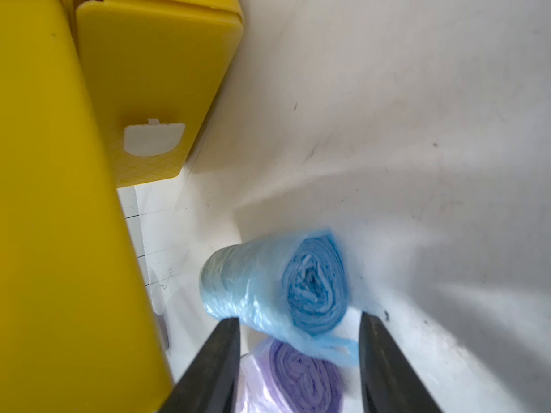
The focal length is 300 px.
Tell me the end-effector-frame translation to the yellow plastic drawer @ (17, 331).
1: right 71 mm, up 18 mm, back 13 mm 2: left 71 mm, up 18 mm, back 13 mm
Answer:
2
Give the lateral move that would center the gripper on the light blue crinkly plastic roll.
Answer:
left 10 mm
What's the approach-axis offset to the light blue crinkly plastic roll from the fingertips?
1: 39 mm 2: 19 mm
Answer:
2
